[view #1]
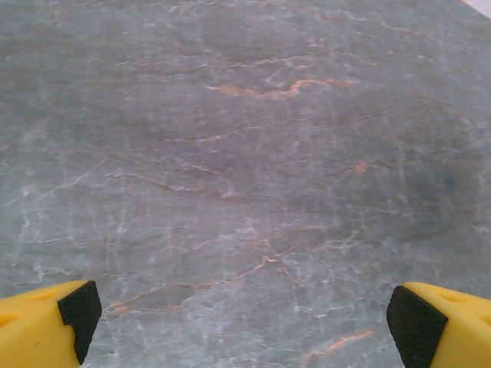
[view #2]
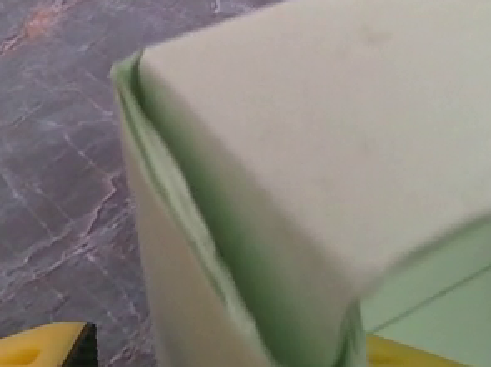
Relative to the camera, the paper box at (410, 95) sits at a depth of 6.4 cm.
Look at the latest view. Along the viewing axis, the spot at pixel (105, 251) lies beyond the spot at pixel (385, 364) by 8.6 cm.
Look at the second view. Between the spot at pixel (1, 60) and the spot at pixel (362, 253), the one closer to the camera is the spot at pixel (362, 253).
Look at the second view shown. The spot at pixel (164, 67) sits 6.6 cm from the camera.
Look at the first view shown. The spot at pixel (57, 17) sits 24.5 cm from the camera.
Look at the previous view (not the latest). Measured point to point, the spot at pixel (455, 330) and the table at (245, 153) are 23.0 cm apart.
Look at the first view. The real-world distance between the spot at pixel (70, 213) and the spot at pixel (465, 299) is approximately 23.4 cm.
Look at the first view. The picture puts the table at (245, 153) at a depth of 28.4 cm.
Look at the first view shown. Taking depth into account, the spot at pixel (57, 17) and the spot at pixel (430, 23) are 48.0 cm apart.
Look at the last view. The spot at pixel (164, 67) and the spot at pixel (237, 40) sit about 0.9 cm from each other.
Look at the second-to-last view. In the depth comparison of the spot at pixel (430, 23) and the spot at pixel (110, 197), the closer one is the spot at pixel (110, 197).
